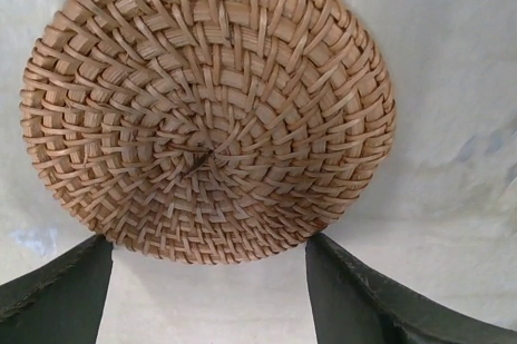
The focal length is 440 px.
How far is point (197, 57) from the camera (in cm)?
10.3
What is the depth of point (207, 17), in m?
0.10
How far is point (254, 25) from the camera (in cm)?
9.8
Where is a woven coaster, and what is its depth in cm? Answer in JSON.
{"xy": [208, 106], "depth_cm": 11.0}
